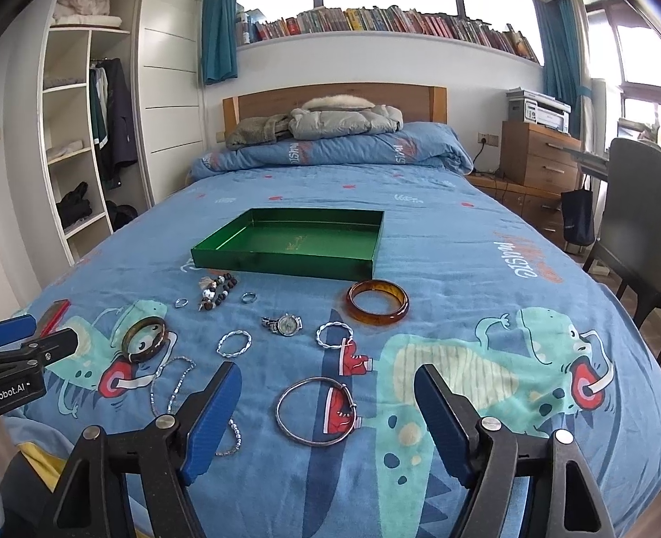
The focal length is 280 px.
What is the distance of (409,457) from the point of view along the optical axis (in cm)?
17.0

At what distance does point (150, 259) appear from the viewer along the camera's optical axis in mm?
494

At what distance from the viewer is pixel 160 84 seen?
123.6 cm

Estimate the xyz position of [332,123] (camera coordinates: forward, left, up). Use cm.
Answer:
(129.6, -1.0, 75.1)

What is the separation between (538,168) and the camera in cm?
131.1

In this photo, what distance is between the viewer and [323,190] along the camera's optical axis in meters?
0.84

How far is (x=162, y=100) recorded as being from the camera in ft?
4.26

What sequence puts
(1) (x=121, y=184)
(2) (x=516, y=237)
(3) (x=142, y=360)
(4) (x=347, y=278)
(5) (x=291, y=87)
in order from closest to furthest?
(3) (x=142, y=360)
(4) (x=347, y=278)
(2) (x=516, y=237)
(1) (x=121, y=184)
(5) (x=291, y=87)

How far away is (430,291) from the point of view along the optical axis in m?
0.35

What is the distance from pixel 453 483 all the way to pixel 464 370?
0.366ft

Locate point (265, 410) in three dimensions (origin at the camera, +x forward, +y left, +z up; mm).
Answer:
(213, 57, -121)

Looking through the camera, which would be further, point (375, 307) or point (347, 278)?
point (347, 278)

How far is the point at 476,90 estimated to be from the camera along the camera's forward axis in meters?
1.46

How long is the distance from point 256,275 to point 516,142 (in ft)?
6.14

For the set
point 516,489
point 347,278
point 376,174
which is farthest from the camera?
point 376,174

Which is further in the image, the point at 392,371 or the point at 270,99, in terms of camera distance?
the point at 270,99

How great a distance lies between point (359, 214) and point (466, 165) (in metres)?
1.12

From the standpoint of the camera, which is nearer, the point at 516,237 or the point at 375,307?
the point at 375,307

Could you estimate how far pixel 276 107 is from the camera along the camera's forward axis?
1.68 m

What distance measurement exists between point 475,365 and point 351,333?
0.441 feet

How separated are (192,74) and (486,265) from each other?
89.05 inches

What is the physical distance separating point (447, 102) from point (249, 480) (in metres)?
2.10

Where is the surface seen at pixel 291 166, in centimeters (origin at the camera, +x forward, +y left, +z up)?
(141.6, 20.6, 55.3)
